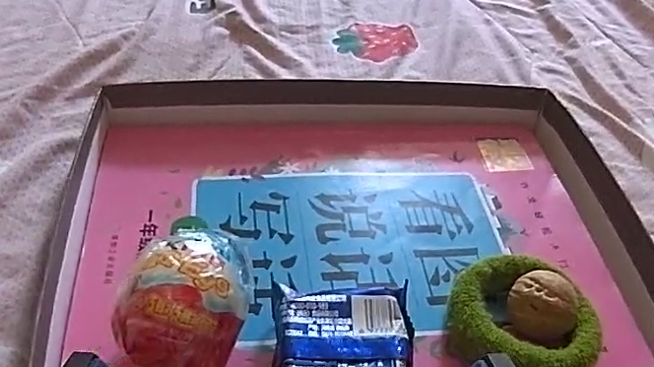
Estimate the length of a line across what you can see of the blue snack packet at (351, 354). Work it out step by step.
True size ≈ 5.6 cm
Opposite edges: (274, 354), (413, 354)
Size in pixels = 413 - 274 = 139 px
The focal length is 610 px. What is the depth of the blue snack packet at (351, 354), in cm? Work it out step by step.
Distance = focal length × true size / size in pixels = 610 × 5.6 / 139 = 24.6 cm
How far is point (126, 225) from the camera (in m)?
0.319
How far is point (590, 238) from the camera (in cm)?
33.0
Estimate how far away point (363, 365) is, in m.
0.234
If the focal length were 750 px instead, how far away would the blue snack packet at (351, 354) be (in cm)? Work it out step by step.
Distance = focal length × true size / size in pixels = 750 × 5.6 / 139 = 30.2 cm
